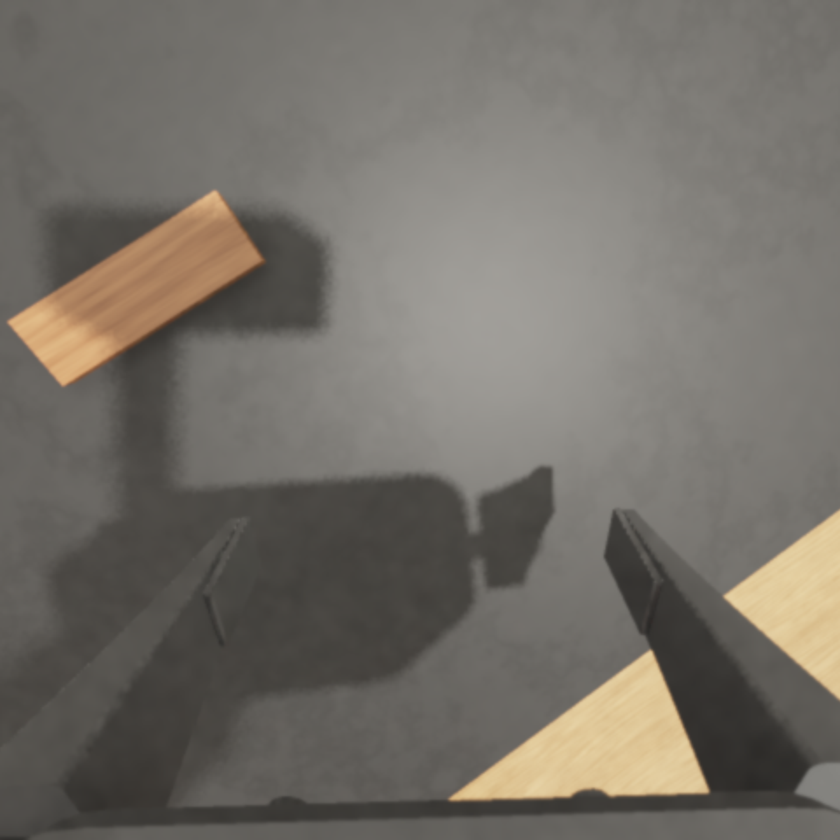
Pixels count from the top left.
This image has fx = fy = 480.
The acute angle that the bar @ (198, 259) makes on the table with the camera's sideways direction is 31 deg.
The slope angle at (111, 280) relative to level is 0 deg.
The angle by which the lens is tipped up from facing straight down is 15 deg.
